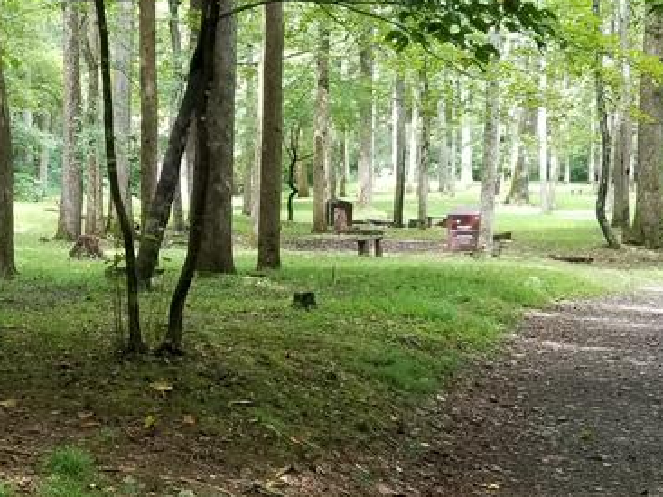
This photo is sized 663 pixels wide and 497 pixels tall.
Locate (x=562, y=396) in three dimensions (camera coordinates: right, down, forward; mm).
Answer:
(2387, 1530, 9920)

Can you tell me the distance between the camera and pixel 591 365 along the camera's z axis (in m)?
11.3

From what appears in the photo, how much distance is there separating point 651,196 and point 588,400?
15.7m

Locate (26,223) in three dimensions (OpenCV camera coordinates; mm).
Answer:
(-9442, -759, 30656)

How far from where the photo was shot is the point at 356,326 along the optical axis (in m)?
10.9

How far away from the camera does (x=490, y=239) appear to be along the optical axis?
72.5ft

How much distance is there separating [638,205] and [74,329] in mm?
18533

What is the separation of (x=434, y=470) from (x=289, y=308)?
460cm

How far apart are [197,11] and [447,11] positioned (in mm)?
7172

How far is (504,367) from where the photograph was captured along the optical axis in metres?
11.0

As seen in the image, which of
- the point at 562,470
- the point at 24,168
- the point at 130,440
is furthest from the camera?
the point at 24,168

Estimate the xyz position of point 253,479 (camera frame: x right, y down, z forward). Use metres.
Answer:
(-0.49, 1.47, 6.14)

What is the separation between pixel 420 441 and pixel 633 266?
604 inches

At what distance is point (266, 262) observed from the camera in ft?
54.1

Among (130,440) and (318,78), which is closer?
(130,440)

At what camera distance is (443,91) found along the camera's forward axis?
2503 centimetres

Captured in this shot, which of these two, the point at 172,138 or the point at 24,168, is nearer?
the point at 172,138

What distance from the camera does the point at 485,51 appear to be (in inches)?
276

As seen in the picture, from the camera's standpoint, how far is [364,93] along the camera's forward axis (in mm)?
31054

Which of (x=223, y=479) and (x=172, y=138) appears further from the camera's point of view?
(x=172, y=138)

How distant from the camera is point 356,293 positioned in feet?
45.1

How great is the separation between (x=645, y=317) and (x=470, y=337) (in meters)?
4.39

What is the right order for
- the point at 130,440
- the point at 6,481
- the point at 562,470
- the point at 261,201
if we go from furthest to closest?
the point at 261,201 → the point at 562,470 → the point at 130,440 → the point at 6,481
